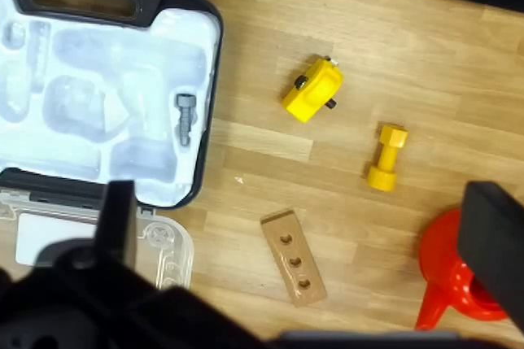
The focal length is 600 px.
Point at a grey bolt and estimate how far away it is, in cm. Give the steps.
Position in the image: (186, 99)
Edge pixels: (185, 94), (185, 146)
Size in the image = 146 - 94 = 52 px
True size: about 5.4 cm
Distance from the camera = focal length * true size / size in the image = 600 * 5.4 / 52 = 62.3 cm
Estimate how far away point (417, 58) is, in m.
0.626
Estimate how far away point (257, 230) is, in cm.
68.6
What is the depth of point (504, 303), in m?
0.138
